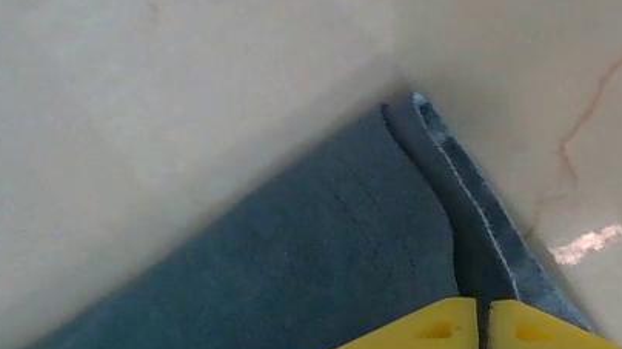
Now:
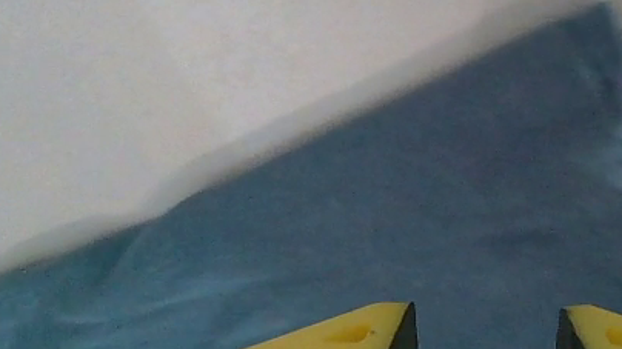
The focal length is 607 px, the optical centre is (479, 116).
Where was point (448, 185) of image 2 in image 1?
out of view
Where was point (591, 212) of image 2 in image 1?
out of view
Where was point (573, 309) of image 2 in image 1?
on the gripper
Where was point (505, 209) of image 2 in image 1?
out of view
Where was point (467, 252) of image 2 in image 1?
out of view
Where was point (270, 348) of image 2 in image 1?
on the gripper
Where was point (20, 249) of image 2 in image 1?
out of view
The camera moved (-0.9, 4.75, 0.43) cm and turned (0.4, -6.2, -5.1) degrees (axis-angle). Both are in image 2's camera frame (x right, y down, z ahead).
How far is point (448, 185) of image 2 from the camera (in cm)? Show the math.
Same point in image 1: out of view, so can't triangulate
Depth by eye ≈ 15.4 cm
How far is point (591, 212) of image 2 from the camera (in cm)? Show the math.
Same point in image 1: out of view, so can't triangulate
Depth by eye ≈ 14.8 cm
